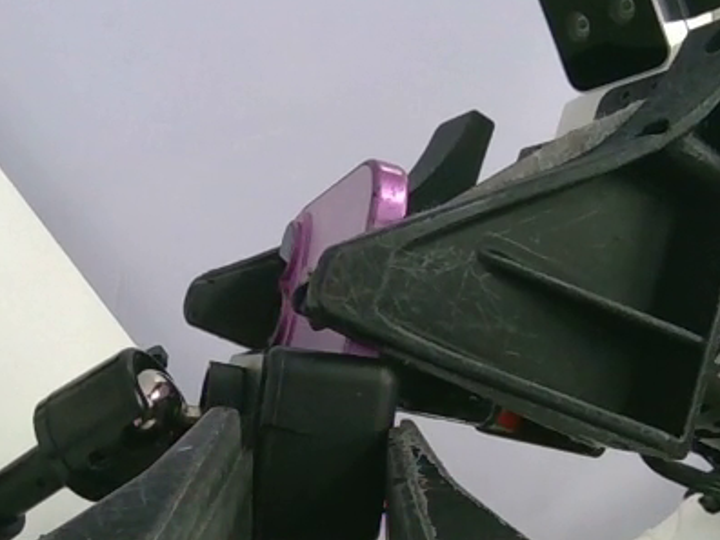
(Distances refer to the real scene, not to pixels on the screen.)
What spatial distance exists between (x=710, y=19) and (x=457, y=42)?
49.7cm

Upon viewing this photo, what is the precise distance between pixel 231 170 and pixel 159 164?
0.067 metres

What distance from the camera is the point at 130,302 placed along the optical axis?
2.443 feet

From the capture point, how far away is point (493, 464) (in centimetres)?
75.6

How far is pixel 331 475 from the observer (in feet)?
0.429

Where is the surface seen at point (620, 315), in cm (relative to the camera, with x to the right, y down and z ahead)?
(5.2, 0.9, 15.8)

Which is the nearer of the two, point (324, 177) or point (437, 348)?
point (437, 348)

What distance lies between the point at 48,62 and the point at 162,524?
28.31 inches

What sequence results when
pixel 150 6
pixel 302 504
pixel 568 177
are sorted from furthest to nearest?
pixel 150 6 → pixel 568 177 → pixel 302 504

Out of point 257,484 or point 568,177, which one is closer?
point 257,484

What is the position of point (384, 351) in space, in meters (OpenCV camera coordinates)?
(0.004, 0.015, 0.142)

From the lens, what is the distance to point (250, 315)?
8.37 inches

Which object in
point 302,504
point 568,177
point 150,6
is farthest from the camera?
point 150,6

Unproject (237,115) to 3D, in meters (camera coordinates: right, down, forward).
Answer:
(-0.112, -0.138, 0.723)

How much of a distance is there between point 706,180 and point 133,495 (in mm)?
131

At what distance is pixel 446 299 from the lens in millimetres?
146

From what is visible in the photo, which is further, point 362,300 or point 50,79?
point 50,79

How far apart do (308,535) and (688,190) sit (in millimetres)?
106

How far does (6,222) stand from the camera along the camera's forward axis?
63.3 cm

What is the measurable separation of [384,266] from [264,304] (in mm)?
79

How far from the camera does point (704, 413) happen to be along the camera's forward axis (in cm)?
21.8

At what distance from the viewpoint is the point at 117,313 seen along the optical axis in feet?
2.446

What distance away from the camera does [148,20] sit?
71.6 centimetres
